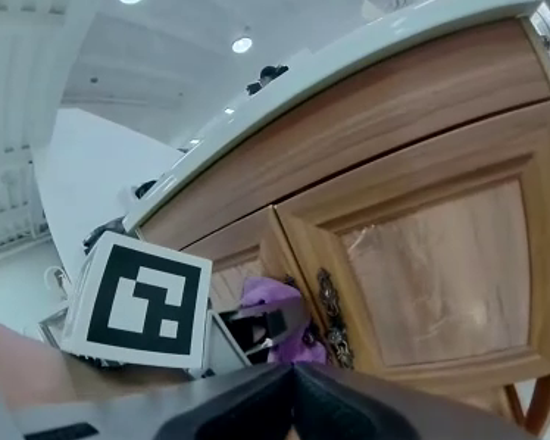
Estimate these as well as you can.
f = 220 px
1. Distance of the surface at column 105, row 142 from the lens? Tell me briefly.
135.5in or so.
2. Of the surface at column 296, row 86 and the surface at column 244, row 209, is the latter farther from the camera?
Yes
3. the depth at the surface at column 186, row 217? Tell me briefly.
Somewhere near 12.1in.
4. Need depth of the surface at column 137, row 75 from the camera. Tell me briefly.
226.5in, roughly.
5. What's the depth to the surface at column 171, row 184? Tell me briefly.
About 11.1in.
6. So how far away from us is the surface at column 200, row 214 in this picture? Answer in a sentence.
The camera is 11.5in from the surface at column 200, row 214.
